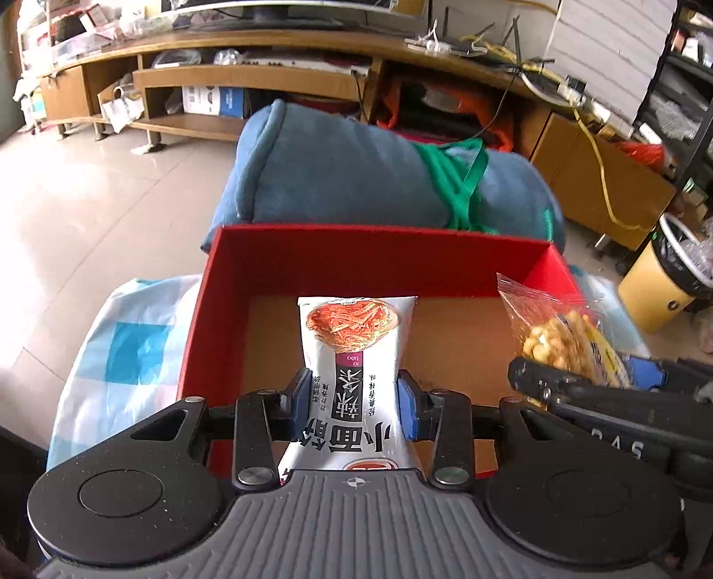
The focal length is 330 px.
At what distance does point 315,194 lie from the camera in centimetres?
24.4

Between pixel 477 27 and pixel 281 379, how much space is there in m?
1.08

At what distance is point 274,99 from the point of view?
0.82 metres

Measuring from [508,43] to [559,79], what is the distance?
0.669 ft

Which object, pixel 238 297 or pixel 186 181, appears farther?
pixel 186 181

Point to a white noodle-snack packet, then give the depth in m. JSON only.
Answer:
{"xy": [357, 352], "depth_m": 0.145}

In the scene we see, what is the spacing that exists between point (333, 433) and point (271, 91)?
0.95 metres

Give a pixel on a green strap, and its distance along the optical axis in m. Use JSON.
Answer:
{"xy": [459, 194], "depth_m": 0.291}

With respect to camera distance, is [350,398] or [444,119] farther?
[444,119]

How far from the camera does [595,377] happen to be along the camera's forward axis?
0.14 m

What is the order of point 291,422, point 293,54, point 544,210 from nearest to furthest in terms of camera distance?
point 291,422 → point 544,210 → point 293,54

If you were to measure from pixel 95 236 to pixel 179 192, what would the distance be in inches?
10.23

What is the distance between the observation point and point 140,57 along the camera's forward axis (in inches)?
24.19

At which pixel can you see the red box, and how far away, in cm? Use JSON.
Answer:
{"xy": [379, 254], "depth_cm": 25.5}

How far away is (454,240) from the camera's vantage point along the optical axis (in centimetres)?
25.2

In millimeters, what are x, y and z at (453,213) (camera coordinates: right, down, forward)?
(93, -84, 303)

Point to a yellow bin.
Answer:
(660, 285)

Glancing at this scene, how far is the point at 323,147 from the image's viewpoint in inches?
10.34

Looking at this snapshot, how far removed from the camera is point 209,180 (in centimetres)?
80.5

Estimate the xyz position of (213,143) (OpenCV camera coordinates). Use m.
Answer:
(-0.461, -0.507, 0.918)

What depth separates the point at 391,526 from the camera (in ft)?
0.16
